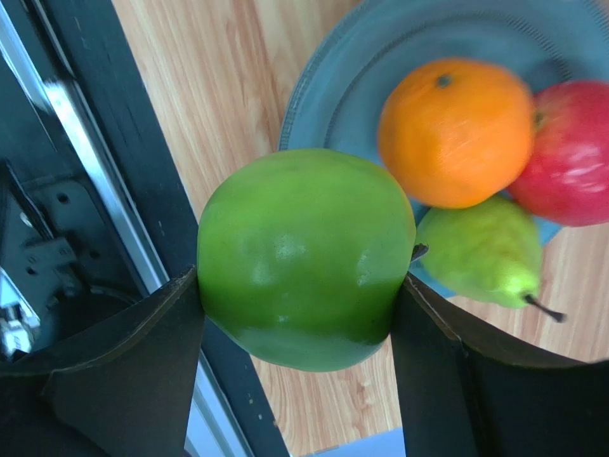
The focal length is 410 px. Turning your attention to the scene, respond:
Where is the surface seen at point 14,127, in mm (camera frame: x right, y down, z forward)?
(-155, -54, 212)

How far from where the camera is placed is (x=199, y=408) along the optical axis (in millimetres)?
352

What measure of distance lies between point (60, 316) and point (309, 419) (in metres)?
0.252

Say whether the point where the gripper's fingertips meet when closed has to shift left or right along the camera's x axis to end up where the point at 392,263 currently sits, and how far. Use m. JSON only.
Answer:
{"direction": "right", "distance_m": 0.031}

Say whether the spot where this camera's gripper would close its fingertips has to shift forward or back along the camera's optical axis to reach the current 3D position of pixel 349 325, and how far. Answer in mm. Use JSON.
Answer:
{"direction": "back", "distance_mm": 27}

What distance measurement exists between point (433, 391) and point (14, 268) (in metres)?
0.269

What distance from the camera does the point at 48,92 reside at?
8.25 inches

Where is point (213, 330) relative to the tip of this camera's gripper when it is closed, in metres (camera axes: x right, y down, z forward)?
(-0.068, 0.065, 0.175)

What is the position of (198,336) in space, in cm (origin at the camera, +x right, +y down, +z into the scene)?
(-3.5, 3.6, 13.4)

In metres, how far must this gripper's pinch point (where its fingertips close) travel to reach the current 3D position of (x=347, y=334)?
0.034

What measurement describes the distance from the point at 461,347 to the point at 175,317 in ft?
0.234

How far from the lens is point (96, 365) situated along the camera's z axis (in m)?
0.066

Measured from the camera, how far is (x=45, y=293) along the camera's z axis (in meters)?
0.265

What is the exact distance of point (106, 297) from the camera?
10.00 inches

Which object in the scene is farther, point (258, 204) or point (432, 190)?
point (432, 190)

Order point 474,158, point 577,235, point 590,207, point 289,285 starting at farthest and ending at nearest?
point 577,235 > point 590,207 > point 474,158 > point 289,285

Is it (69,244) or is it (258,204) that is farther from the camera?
(69,244)

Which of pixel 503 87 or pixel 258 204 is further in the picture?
pixel 503 87

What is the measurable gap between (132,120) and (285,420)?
11.74 inches

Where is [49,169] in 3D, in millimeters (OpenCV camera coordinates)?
(-146, -33, 228)

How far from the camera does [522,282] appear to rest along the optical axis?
0.218m

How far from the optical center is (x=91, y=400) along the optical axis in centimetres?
6.5

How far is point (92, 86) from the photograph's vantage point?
219mm

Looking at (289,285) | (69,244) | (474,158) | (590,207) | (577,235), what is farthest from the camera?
(577,235)

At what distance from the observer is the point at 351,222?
0.384 feet

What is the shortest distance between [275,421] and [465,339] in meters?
0.353

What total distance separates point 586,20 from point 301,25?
16.0cm
